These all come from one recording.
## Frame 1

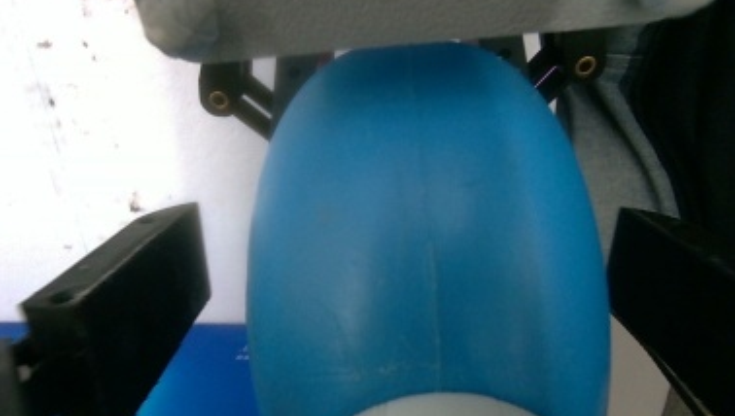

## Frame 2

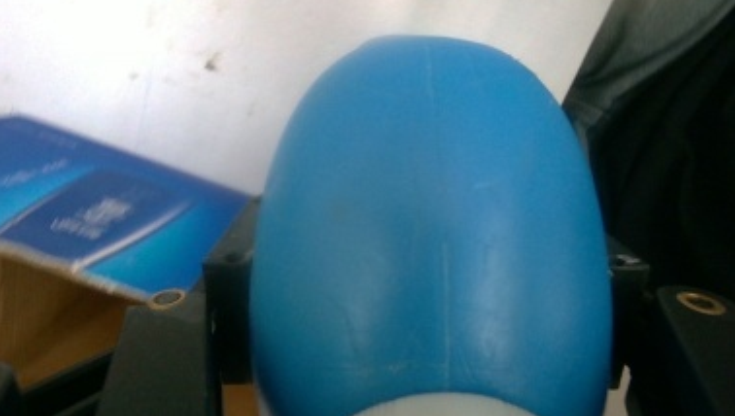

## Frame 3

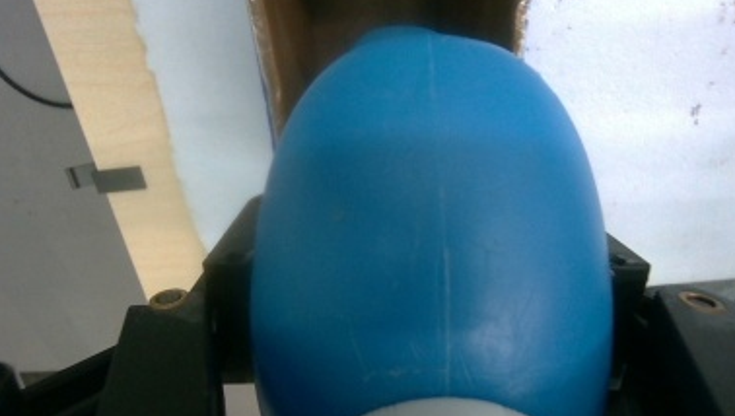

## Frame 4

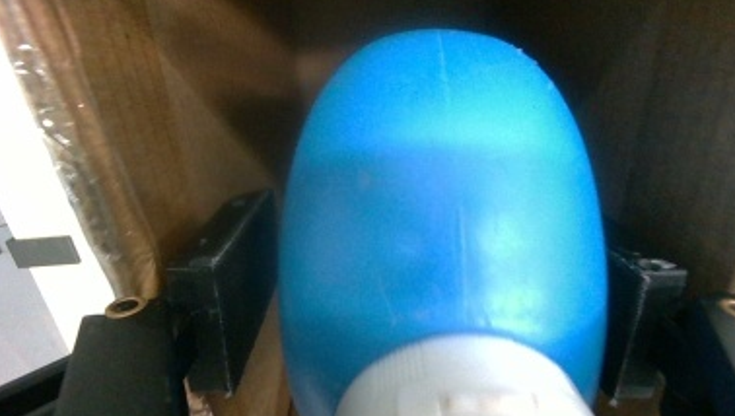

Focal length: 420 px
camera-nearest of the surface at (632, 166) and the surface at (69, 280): the surface at (632, 166)
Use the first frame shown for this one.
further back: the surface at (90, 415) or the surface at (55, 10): the surface at (55, 10)
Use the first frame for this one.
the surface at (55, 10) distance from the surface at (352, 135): 25cm
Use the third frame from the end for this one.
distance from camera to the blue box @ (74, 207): 22cm
